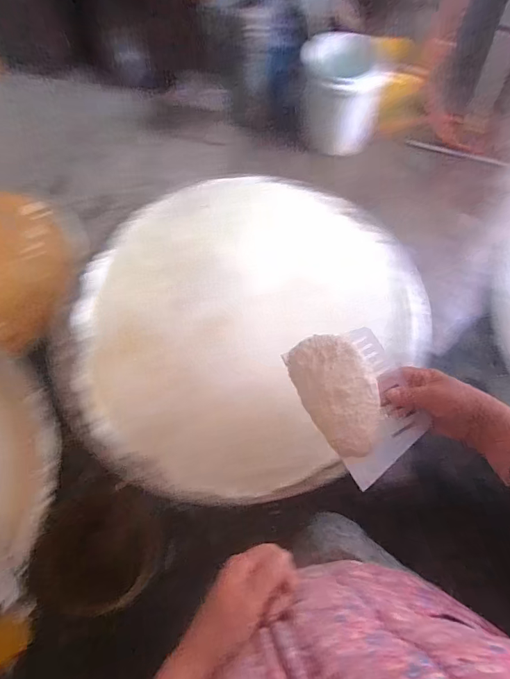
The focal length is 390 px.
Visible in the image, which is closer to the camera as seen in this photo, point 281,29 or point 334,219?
point 334,219

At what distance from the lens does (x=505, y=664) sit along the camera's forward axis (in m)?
0.208

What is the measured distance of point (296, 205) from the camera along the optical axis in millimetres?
781

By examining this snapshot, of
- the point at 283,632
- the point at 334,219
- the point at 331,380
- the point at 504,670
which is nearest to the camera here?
the point at 504,670

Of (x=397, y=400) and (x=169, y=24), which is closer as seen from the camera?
(x=397, y=400)

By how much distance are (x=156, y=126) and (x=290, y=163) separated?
0.766 metres

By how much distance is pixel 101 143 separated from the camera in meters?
2.226

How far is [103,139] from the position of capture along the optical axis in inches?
87.08

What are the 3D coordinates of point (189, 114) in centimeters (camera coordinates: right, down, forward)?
(-34.3, -117.5, 204.4)

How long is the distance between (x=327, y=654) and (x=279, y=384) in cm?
36.6

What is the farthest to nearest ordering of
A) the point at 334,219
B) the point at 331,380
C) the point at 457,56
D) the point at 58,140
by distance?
the point at 58,140 > the point at 457,56 > the point at 334,219 > the point at 331,380

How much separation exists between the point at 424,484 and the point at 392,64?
1.846 metres

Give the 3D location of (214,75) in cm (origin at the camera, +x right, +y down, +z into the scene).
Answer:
(-19.7, -127.9, 189.2)

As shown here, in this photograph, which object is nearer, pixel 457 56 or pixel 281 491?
pixel 281 491

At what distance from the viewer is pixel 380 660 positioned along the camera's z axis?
22.5 cm

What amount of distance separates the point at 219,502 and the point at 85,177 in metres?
2.320

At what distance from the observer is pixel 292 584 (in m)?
0.339

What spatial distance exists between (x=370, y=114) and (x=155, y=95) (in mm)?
1095

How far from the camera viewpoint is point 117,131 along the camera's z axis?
7.142 feet

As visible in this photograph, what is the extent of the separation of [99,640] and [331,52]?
217.3cm

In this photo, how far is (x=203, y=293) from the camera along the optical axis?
0.629 m

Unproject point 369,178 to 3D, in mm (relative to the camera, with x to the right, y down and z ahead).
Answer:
(570, -797, 1938)

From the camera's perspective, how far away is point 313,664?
0.837 feet
